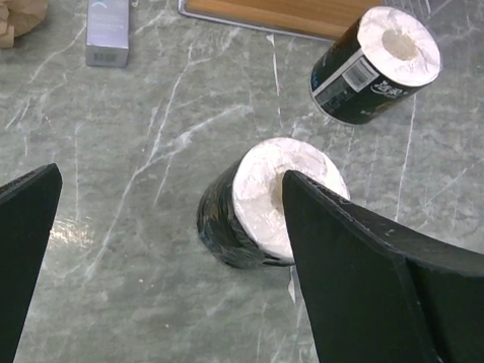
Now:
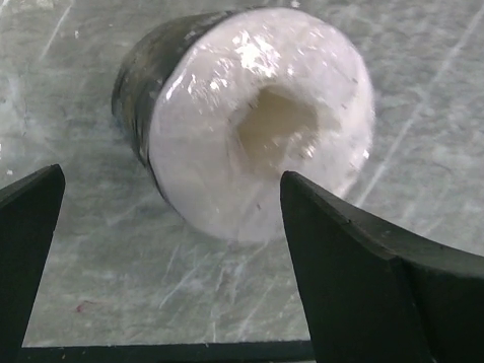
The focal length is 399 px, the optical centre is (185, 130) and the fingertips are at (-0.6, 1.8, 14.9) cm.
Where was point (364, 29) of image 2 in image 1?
[338, 164]
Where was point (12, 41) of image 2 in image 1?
[137, 198]
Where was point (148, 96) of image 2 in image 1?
[227, 188]
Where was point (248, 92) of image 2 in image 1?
[275, 175]
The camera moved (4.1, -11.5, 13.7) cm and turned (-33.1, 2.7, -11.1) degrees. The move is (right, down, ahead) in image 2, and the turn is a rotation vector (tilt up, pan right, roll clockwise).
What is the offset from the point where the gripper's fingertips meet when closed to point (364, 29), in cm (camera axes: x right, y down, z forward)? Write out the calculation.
Match in image 1: (338, 164)
Lens distortion: small
With the camera's turn undone = (338, 164) rotated by (33.1, -2.7, 11.1) degrees = (345, -49)
Parallax in y = -49 - 29 = -78 px
Pixels from centre = -49 - 130 = -179 px
Depth = (focal length * move down - pixels from centre * move ahead) / parallax = (399 * (-11.5) - (-179) * 13.7) / (-78) = (-4588.5 - (-2452.3)) / (-78) = -2136.2 / (-78) = 27.4 cm
Right of the camera ~ 12.5 cm
Down from the camera ~ -7.0 cm
Offset = (right, down, depth) - fingertips = (12.5, -7.0, 27.4) - (-0.6, 1.8, 14.9) = (13.1, -8.8, 12.5) cm
If I closed now, would that point be between the fingertips? no
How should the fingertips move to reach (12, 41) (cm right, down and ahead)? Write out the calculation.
Match in image 1: (137, 198)
Lens distortion: small
With the camera's turn undone = (137, 198) rotated by (33.1, -2.7, 11.1) degrees = (124, -56)
Parallax in x = 124 - 12 = 112 px
Pixels from centre = 124 - 185 = -61 px
Depth = (focal length * move right - pixels from centre * move ahead) / parallax = (399 * 4.1 - (-61) * 13.7) / 112 = (1635.9 - (-835.7)) / 112 = 2471.6 / 112 = 22.1 cm
Right of the camera = (x - centre x) * depth / focal length = (12 - 185) * 22.1 / 399 = -9.6 cm
Down from the camera = (y - centre y) * depth / focal length = (41 - 130) * 22.1 / 399 = -4.9 cm
Offset = (right, down, depth) - fingertips = (-9.6, -4.9, 22.1) - (-0.6, 1.8, 14.9) = (-9.0, -6.7, 7.2) cm
If I closed now, would that point be between the fingertips? no
